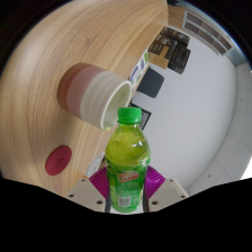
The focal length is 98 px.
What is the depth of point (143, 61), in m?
0.339
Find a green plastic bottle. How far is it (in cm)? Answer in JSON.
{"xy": [127, 158], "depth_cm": 9.1}
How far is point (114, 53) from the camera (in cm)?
16.3
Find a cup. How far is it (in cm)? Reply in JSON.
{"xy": [95, 93], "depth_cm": 9.1}
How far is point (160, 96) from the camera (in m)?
1.453
